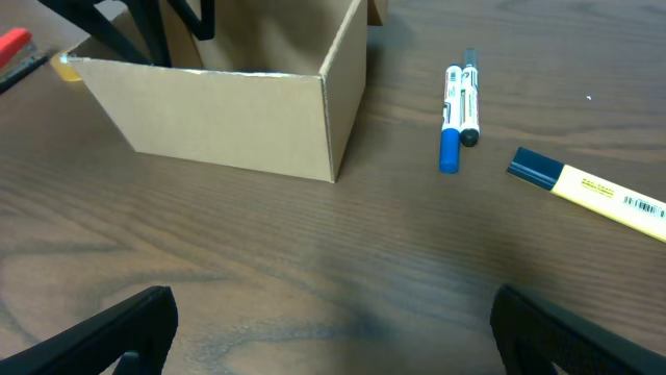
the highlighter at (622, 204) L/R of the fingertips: right
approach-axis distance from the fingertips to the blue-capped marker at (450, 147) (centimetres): 19
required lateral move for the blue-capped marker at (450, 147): right
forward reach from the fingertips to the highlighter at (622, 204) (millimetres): 131
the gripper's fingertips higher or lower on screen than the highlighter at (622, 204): lower
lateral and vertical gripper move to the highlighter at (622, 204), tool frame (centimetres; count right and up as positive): (20, -3)
